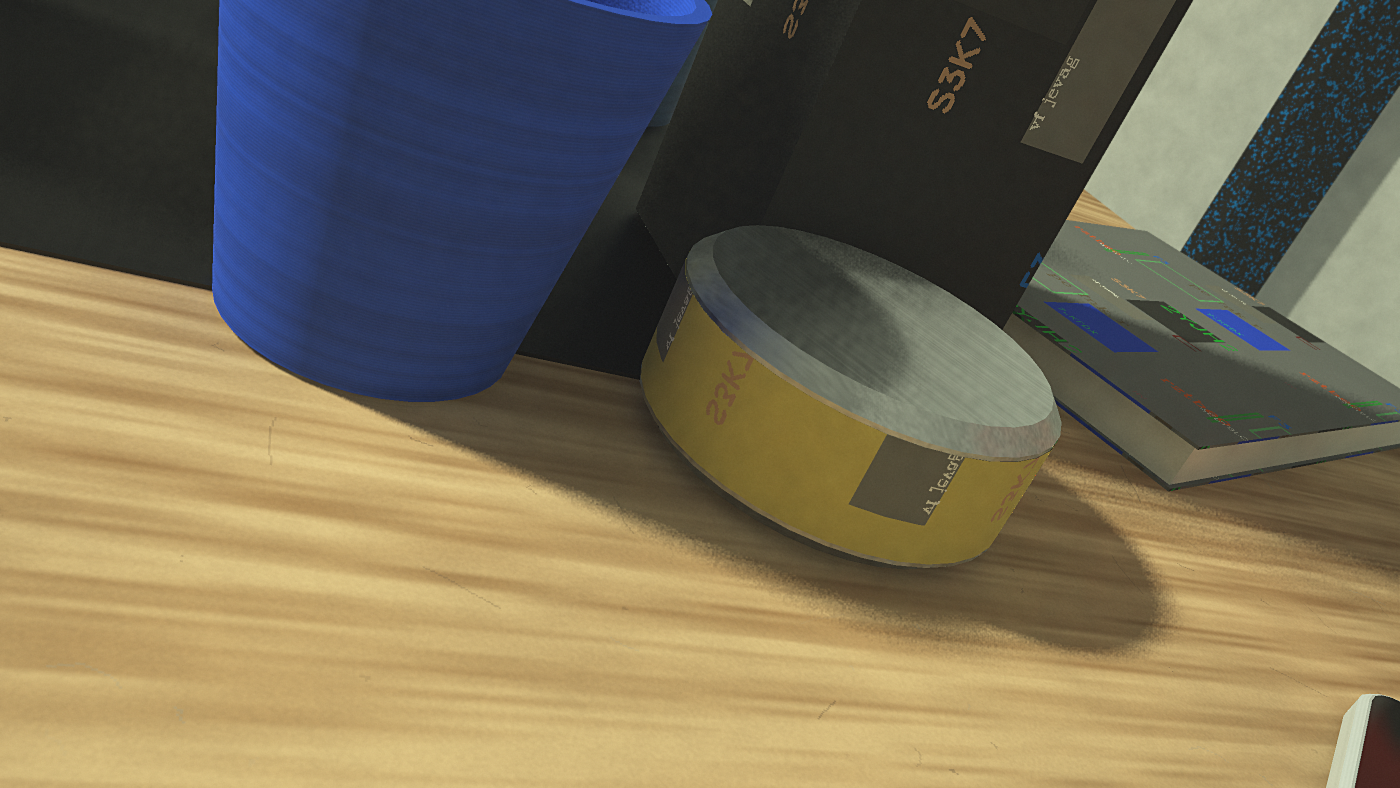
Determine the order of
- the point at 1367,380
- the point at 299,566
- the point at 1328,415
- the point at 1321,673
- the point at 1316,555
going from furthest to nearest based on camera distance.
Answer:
the point at 1367,380, the point at 1328,415, the point at 1316,555, the point at 1321,673, the point at 299,566

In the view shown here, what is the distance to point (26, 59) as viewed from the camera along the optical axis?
0.27 m

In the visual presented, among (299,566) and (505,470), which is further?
(505,470)

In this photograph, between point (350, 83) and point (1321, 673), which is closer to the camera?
point (350, 83)

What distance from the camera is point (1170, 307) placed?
0.44m

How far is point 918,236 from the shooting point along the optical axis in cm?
28.7

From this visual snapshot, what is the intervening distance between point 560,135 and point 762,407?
61mm

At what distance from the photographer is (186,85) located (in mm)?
294

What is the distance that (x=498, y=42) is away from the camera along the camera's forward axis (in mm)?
169

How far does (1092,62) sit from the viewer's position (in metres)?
0.27

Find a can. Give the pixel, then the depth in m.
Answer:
(845,399), 0.206 m

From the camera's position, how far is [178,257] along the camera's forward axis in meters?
0.22

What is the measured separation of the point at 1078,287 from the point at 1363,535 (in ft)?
0.39

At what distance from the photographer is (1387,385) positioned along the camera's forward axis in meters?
0.47

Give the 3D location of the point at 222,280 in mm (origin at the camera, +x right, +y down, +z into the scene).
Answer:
(-85, -20, 207)

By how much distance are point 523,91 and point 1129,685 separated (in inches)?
6.26

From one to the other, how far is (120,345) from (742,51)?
16.7 cm

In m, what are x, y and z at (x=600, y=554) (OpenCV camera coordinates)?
(-0.017, 0.027, 0.197)
